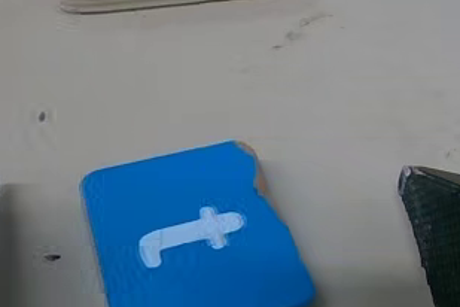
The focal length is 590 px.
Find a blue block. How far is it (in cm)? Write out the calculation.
Pixel: (200, 260)
Edges: (102, 271), (286, 228)
Span in the image = √((286 - 102)² + (271 - 228)²) = 189 px
Actual span ≈ 2.9 cm
Distance from the camera = focal length × actual span / span in the image = 590 × 2.9 / 189 = 9.1 cm
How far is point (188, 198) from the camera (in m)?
0.095
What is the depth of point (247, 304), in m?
0.085
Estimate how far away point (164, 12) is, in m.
0.130
